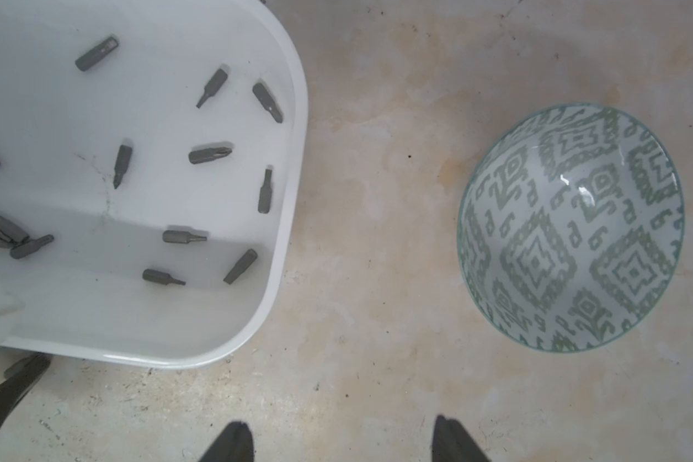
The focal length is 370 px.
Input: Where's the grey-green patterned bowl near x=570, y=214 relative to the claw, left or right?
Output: Right.
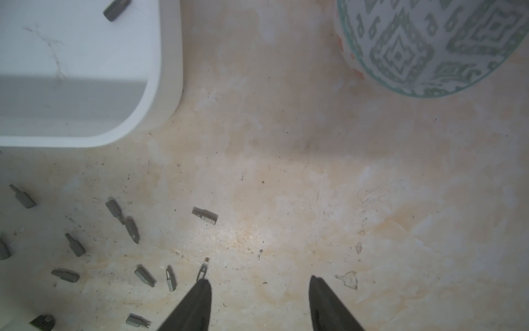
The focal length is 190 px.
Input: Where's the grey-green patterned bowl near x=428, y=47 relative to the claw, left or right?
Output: Right.
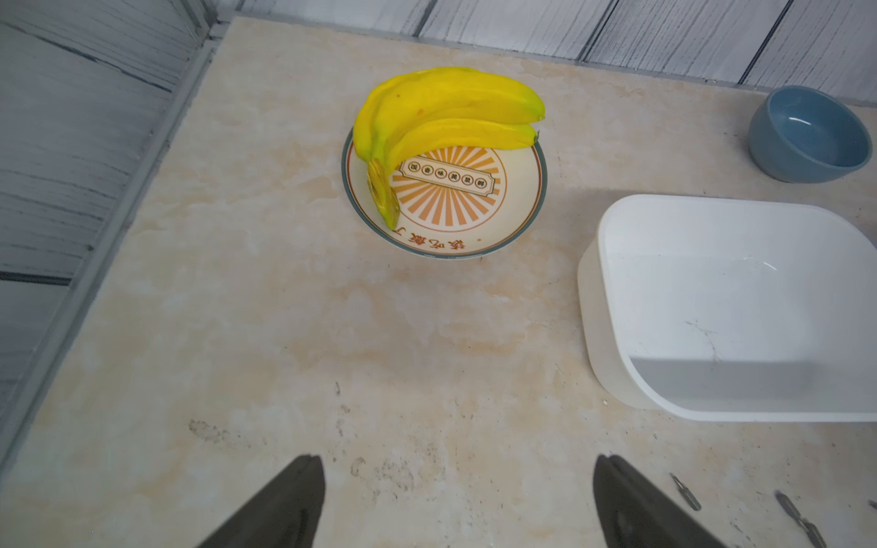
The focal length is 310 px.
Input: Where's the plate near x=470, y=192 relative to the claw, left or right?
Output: Right.
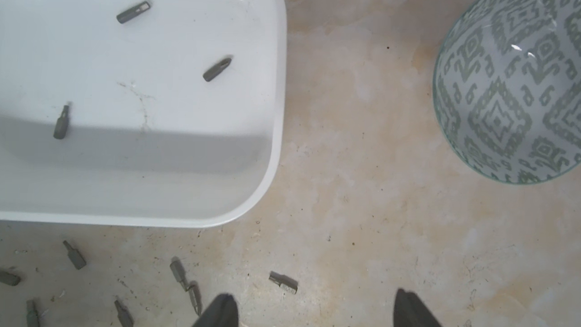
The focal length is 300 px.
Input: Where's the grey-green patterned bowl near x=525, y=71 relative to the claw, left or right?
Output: Right.
